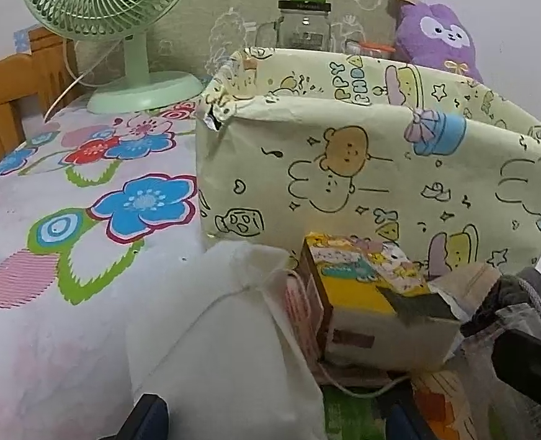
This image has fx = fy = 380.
In terms of distance to the camera, between the surface at column 46, row 415 and the surface at column 142, row 249 the larger belongs to the surface at column 142, row 249.
In terms of distance to the camera, between the surface at column 279, row 298 and the surface at column 226, row 409 the larger belongs to the surface at column 279, row 298.
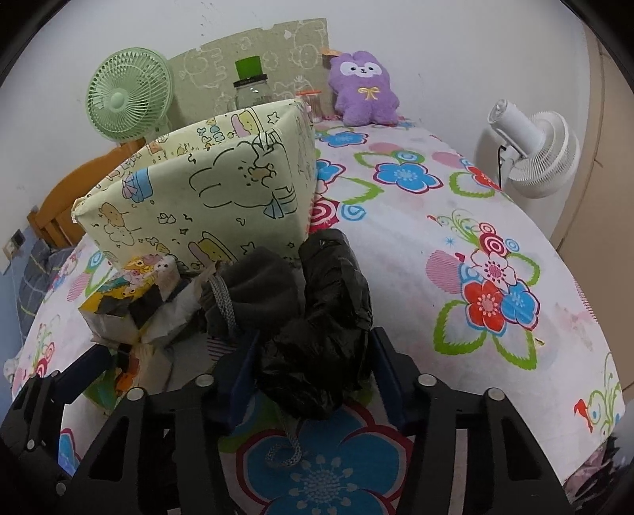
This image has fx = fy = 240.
In terms of distance to the camera, between the surface at column 388, row 267 and the surface at column 298, row 454 the larger belongs to the surface at column 388, row 267.
In terms of distance to the camera, between the surface at column 448, row 135 and the surface at column 289, row 204 the larger belongs to the surface at column 448, row 135.
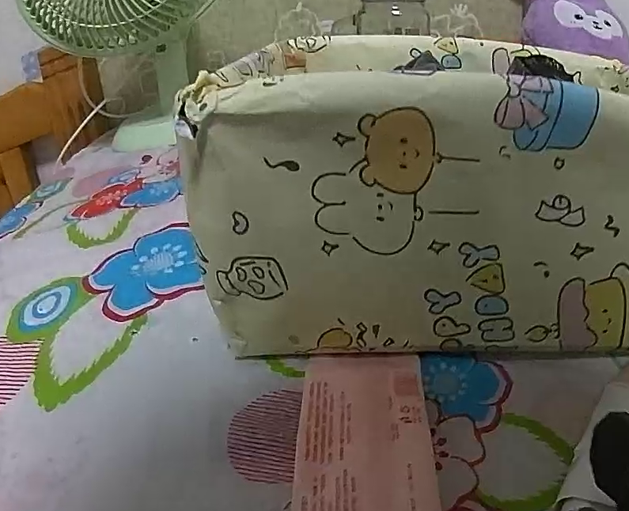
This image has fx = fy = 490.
In terms of distance to the camera, between the surface at column 598, row 469 and the surface at column 140, row 182 the larger belongs to the surface at column 140, row 182.
In terms of distance to the camera, between the surface at column 95, row 122 and the surface at column 185, row 6 the larger belongs to the surface at column 95, row 122.
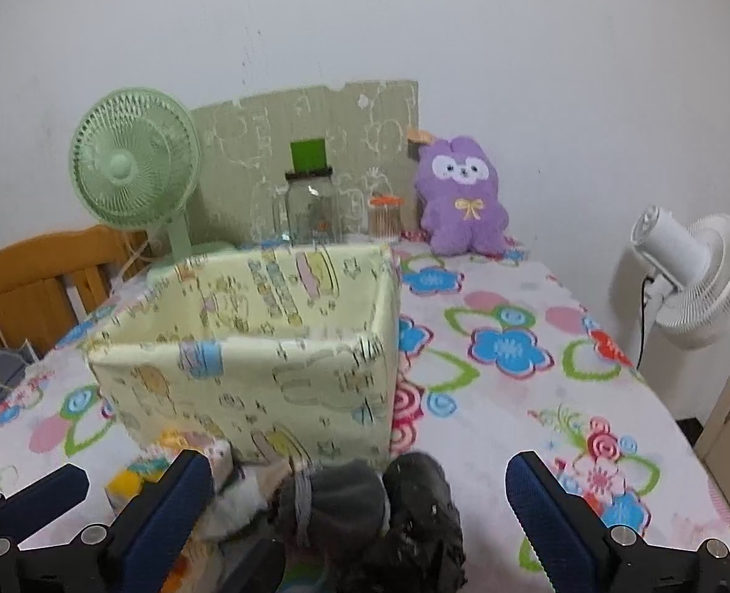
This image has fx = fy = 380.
In terms of distance to the camera, between the surface at column 548, row 376 and the surface at column 82, row 176 the larger belongs to the surface at column 82, row 176.
In terms of distance to the camera, between the surface at column 220, row 269 and the surface at column 87, row 518 the larger belongs to the surface at column 220, row 269.
